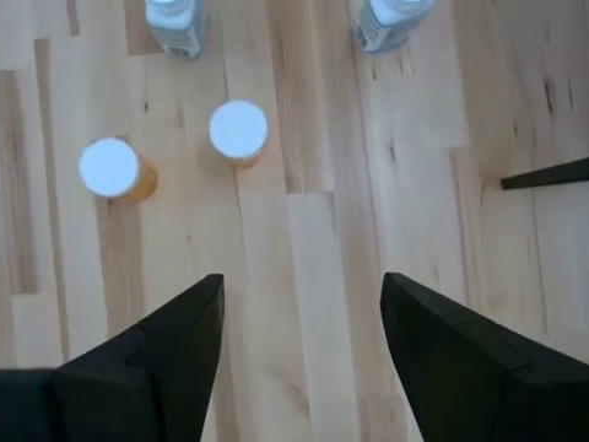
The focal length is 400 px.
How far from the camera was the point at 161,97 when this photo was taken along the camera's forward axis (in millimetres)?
365

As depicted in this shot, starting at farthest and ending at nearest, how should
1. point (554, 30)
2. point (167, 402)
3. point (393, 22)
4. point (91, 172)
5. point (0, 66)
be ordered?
point (554, 30)
point (0, 66)
point (393, 22)
point (91, 172)
point (167, 402)

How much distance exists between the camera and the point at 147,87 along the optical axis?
0.364 meters

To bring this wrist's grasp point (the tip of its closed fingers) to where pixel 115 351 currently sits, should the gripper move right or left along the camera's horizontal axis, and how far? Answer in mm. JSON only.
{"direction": "left", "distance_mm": 32}

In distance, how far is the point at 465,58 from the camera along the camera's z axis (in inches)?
15.23

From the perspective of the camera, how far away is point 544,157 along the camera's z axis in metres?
0.389

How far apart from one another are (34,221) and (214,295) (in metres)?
0.345

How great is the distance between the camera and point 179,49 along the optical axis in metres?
0.346

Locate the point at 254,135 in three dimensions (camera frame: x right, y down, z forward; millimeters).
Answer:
(-31, -65, 303)

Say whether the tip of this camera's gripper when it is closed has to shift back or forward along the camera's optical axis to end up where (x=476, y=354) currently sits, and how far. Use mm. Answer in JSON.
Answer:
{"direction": "back", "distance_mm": 42}

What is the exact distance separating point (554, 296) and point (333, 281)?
207 mm

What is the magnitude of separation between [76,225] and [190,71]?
17.9cm

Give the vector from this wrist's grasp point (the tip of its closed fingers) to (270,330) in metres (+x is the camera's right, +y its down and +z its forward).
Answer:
(-0.026, 0.082, 0.256)

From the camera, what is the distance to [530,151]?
38.8cm

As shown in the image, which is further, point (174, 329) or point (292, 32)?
point (292, 32)

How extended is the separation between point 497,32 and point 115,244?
1.350ft

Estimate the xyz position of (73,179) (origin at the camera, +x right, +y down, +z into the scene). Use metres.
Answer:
(-0.207, -0.038, 0.356)

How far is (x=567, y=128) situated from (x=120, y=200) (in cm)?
42.5

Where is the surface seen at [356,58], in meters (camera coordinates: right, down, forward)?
(0.057, -0.153, 0.379)

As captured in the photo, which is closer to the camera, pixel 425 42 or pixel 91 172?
pixel 91 172

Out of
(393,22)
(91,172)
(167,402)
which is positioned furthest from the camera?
(393,22)

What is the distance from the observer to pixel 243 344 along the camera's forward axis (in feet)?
1.191

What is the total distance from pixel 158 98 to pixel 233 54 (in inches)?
3.22

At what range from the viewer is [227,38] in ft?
1.219

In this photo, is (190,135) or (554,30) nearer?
(190,135)

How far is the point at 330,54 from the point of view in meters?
0.378

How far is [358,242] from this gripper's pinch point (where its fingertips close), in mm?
270
